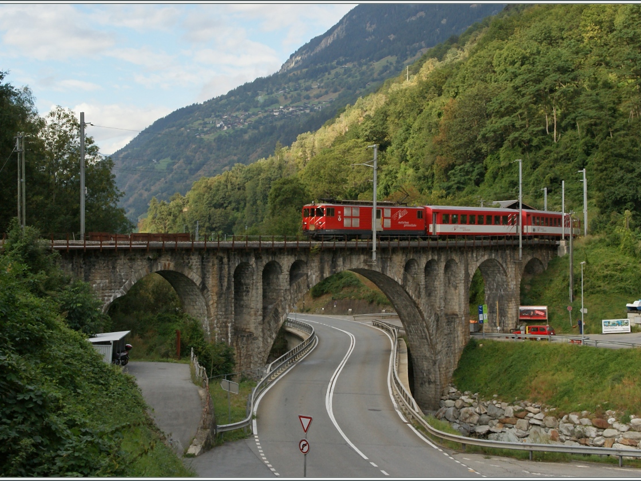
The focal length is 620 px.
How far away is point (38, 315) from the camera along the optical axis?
65.3ft

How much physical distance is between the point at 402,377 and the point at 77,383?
26.7 m

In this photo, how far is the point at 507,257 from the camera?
2263 inches

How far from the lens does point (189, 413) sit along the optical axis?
22309 mm

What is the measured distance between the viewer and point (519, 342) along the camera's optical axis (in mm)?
50527

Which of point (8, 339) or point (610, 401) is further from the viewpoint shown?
point (610, 401)

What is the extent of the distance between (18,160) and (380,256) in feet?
81.3

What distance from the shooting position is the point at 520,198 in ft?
174

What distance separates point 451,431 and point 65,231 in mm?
27905

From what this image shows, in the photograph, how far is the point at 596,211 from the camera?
68.4m

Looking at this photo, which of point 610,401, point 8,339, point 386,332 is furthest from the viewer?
point 386,332

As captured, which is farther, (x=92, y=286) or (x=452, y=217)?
(x=452, y=217)

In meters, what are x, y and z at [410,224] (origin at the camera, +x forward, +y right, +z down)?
(48.05, 6.97, -1.26)

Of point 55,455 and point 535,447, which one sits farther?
point 535,447

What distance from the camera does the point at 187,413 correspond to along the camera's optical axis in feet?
73.0

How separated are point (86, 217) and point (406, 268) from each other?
24219 mm

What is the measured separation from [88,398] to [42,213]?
85.7 feet

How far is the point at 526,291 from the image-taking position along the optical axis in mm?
60368

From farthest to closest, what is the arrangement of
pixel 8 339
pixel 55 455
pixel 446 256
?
pixel 446 256 > pixel 8 339 > pixel 55 455

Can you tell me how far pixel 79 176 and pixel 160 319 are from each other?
54.8 ft

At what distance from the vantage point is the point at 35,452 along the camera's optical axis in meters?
12.6

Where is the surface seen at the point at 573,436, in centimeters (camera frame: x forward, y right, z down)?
(3796, 1540, 1191)

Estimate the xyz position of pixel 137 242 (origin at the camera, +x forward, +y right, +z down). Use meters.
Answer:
(29.70, -8.79, 0.10)
